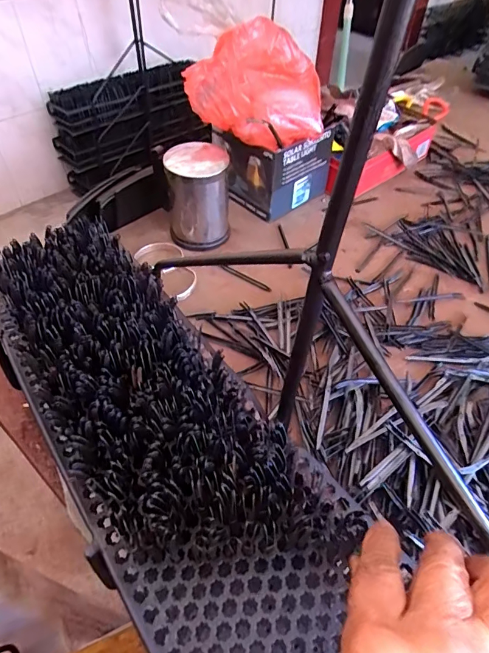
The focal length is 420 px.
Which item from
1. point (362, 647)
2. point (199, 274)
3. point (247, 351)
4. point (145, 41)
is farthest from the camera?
point (145, 41)

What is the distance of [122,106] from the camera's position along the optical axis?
1.387 metres

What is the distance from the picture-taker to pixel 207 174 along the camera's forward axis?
1.643 feet

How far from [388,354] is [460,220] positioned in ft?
0.968

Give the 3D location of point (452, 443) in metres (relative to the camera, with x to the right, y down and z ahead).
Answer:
(0.187, 0.105, 0.376)

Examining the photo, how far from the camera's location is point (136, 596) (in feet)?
0.770

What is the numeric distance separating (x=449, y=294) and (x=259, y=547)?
0.416 metres

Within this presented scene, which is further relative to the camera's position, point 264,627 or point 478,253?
point 478,253

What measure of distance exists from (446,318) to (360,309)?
0.368 ft

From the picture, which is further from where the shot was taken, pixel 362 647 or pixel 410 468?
pixel 410 468

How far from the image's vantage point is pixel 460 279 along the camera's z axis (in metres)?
0.551

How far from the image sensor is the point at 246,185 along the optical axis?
2.092 feet

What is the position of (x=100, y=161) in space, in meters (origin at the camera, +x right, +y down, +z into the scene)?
(-0.516, -0.592, 1.503)

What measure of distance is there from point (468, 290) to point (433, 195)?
0.696ft

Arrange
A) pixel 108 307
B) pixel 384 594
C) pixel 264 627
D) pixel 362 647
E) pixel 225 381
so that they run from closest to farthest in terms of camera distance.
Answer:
pixel 362 647 → pixel 384 594 → pixel 264 627 → pixel 225 381 → pixel 108 307

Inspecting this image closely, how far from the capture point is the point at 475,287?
21.32 inches

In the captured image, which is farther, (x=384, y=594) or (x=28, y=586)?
(x=28, y=586)

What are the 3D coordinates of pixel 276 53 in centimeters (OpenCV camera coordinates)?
(4.0, -34.3, 52.8)

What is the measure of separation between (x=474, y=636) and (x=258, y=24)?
1.971 ft

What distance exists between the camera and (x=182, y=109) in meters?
1.551

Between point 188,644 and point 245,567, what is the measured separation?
46mm

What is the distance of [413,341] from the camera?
472mm

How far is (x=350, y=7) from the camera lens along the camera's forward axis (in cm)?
183.9
